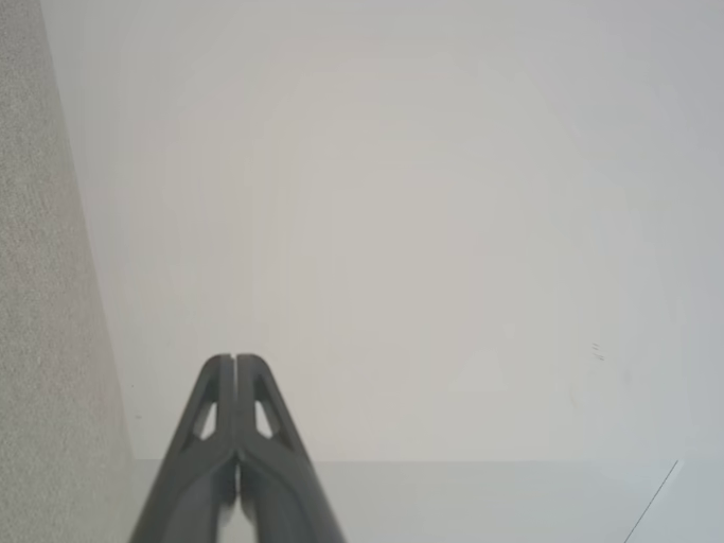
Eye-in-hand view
Of point [47, 264] and point [81, 313], is the latter farther from the camera?
yes
What depth does the camera see point [16, 17] at? No need to be exact. Spell it out.
ten inches
Which has more distance from the camera: point [84, 382] or point [13, 205]?
point [84, 382]
